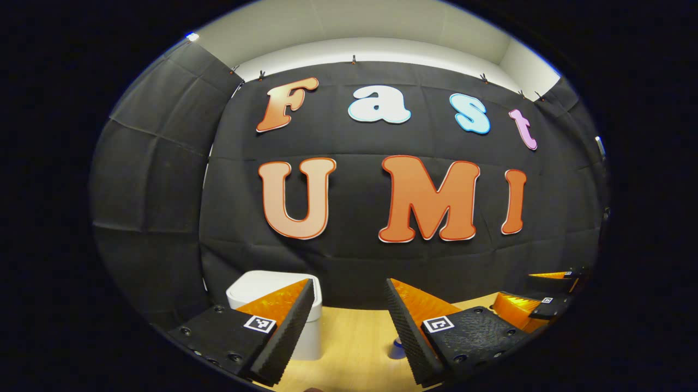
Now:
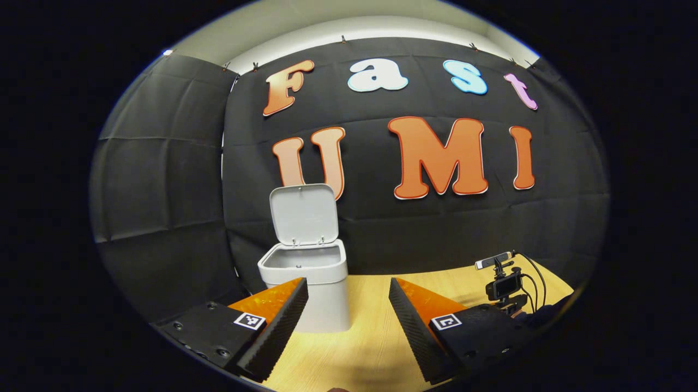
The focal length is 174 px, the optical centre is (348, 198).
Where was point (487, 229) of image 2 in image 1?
[468, 273]
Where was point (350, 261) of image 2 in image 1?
[325, 294]
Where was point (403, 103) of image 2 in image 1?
[402, 139]
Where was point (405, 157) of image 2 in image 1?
[395, 199]
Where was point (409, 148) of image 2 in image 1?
[400, 190]
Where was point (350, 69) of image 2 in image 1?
[353, 94]
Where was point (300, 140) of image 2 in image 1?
[288, 166]
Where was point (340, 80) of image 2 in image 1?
[341, 105]
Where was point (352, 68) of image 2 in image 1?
[356, 94]
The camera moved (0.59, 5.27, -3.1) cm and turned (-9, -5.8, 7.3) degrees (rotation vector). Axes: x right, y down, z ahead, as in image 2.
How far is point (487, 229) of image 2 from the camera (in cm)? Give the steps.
Match in image 1: (468, 273)
Lens distortion: too large to triangulate
Estimated depth ≈ 56.3 cm
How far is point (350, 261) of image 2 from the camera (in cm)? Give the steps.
Match in image 1: (325, 294)
Lens distortion: too large to triangulate
Estimated depth ≈ 74.9 cm
